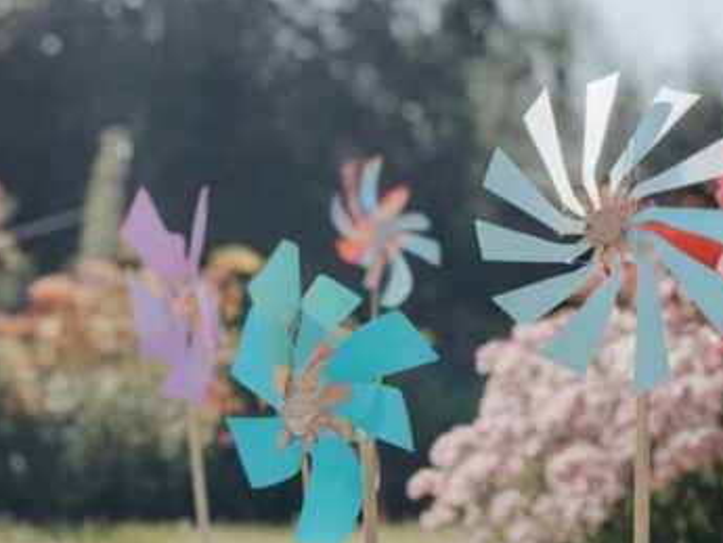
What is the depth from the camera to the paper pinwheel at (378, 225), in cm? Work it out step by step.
Opposite edges: (343, 169), (414, 287)
Actual size across the view ≈ 35.6 cm
Size in the image = √((414 − 343)² + (287 − 169)²) = 138 px
Focal length ≈ 2120 px
Depth = focal length × actual size / size in the image = 2120 × 35.6 / 138 = 546.9 cm
